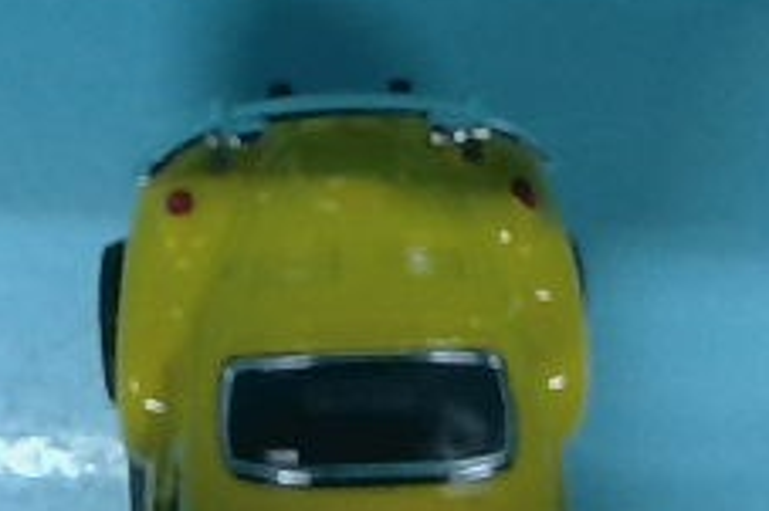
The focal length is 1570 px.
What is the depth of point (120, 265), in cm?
16.3
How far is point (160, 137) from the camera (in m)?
0.18
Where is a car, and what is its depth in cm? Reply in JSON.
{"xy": [347, 343], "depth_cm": 14.2}
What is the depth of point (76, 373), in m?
0.20
